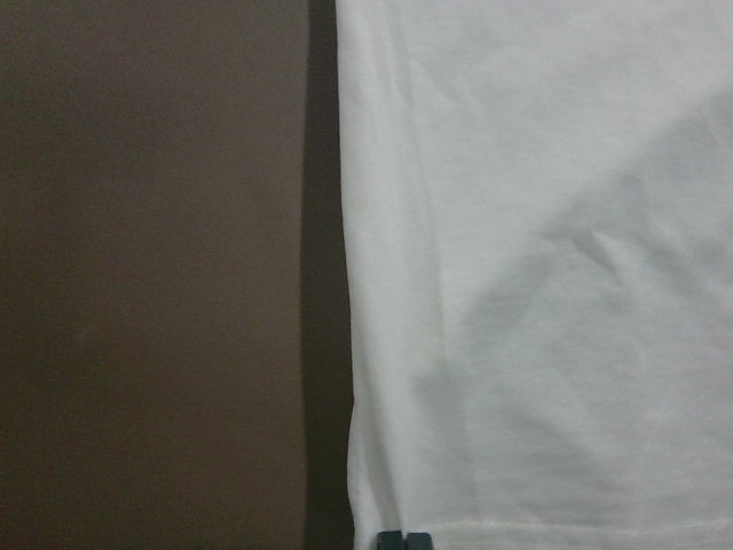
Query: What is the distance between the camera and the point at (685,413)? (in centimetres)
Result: 19.2 centimeters
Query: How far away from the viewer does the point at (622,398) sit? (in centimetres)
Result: 19.1 centimeters
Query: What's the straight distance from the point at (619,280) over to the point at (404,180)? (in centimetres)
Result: 8.6 centimeters
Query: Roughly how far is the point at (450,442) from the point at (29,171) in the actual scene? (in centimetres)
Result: 17.2 centimeters
